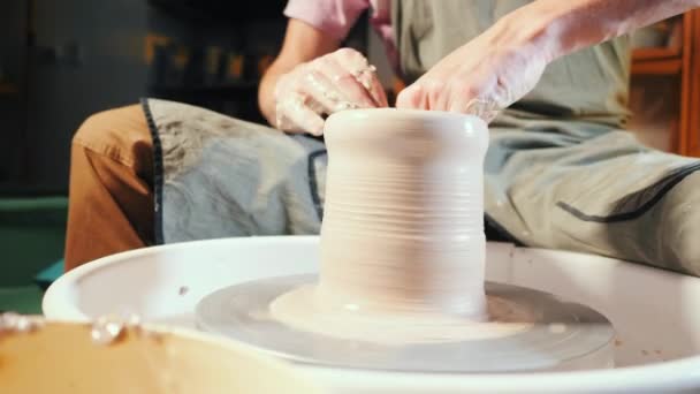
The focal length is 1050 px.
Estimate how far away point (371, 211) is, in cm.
84.1
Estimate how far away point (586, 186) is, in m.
1.05
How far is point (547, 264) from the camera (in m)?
1.08
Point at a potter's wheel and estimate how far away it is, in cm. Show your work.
Location: (408, 267)
Edges: (204, 298), (611, 330)
Size in pixels = sqrt((611 - 204)**2 + (330 - 298)**2) = 408 px
Physical size ~ 32.7 cm
Depth = focal length * physical size / size in pixels = 1050 * 32.7 / 408 = 84.2 cm
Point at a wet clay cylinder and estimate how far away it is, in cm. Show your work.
Location: (404, 214)
Edges: (402, 313), (406, 111)
Size in pixels = sqrt((406 - 402)**2 + (313 - 111)**2) = 202 px
Physical size ~ 16.3 cm
Depth = focal length * physical size / size in pixels = 1050 * 16.3 / 202 = 84.7 cm
